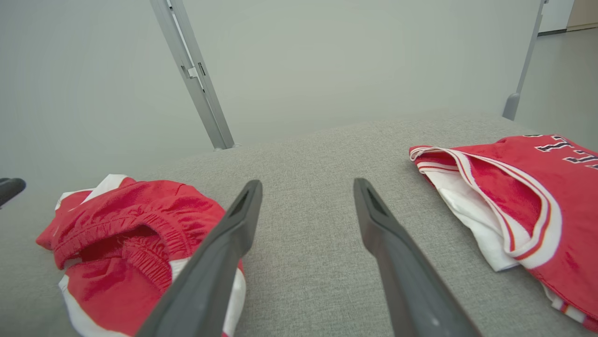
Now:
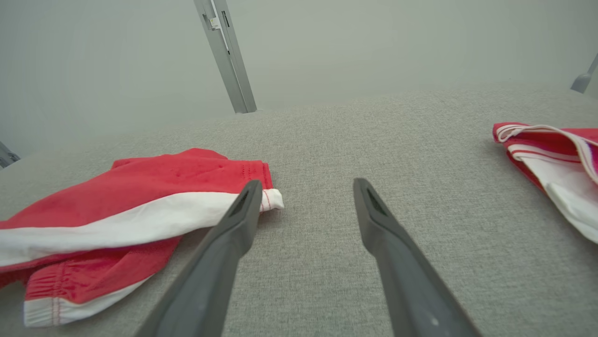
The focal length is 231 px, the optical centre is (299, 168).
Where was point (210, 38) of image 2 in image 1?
[189, 85]
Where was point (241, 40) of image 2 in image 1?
[216, 86]
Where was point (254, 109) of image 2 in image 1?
[232, 145]
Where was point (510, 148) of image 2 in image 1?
[418, 165]
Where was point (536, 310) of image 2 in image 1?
hidden
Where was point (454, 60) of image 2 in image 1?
[401, 92]
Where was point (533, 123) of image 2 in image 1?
[445, 143]
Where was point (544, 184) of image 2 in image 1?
[438, 190]
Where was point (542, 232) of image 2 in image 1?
[437, 224]
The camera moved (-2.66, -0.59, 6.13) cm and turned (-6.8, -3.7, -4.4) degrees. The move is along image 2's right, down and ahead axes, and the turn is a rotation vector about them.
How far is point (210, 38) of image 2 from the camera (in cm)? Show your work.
Same point in image 1: (189, 85)
Lens distortion: small
Without the rotation = (189, 85) rotated by (6.8, 3.7, 4.4) degrees = (209, 47)
Shift in y = 47 - 38 = 9 px, too small to triangulate
Depth ≈ 59.0 cm
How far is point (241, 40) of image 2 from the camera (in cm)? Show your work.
Same point in image 1: (216, 86)
Lens distortion: small
Without the rotation = (216, 86) rotated by (6.8, 3.7, 4.4) degrees = (236, 50)
Shift in y = 50 - 40 = 10 px
Pixels from centre = 50 - 168 = -118 px
Depth = (focal length · move down - pixels from centre · move ahead) / shift = (231 · (-0.59) - (-118) · 6.13) / 10 = (-136.29 - (-723.34)) / 10 = 587.05 / 10 = 58.7 cm
